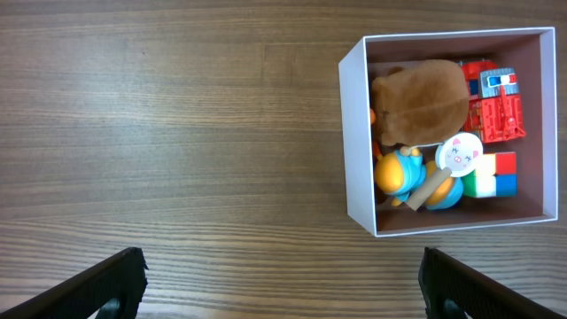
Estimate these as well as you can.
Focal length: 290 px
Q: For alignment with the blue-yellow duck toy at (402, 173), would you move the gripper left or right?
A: right
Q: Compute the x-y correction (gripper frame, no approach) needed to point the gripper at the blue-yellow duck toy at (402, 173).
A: right: 13.0 centimeters, then down: 7.9 centimeters
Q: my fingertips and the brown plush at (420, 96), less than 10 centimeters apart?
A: no
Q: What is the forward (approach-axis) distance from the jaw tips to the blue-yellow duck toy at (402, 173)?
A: approx. 20.6 centimeters
